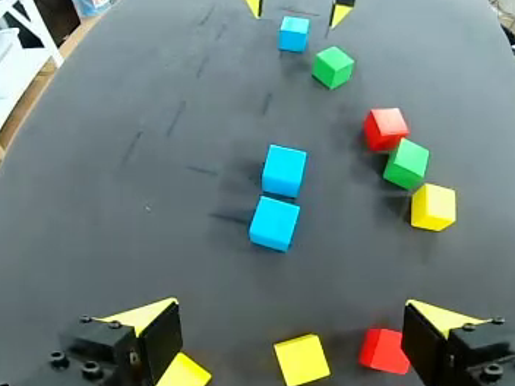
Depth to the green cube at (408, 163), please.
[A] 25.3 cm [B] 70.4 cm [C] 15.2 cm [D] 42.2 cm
[A] 25.3 cm
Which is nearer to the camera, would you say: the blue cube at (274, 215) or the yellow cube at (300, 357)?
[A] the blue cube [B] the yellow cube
[B] the yellow cube
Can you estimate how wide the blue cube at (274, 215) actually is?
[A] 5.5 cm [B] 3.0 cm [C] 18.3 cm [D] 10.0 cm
[B] 3.0 cm
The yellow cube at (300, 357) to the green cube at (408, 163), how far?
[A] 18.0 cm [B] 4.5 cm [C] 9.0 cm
[A] 18.0 cm
